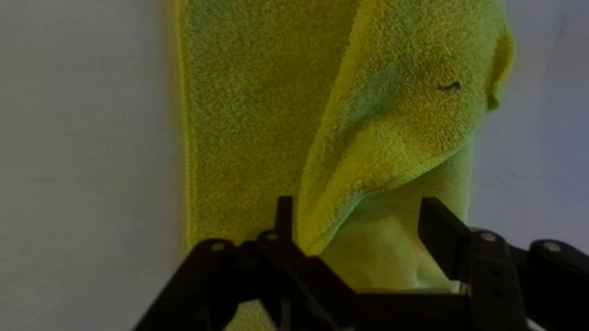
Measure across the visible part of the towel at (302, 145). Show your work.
True size ≈ 16.6 cm
Endpoints: (185, 145), (471, 145)
Size in the image = 471 − 185 = 286 px
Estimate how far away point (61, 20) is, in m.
0.163
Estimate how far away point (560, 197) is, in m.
0.234
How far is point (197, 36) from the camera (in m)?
0.168
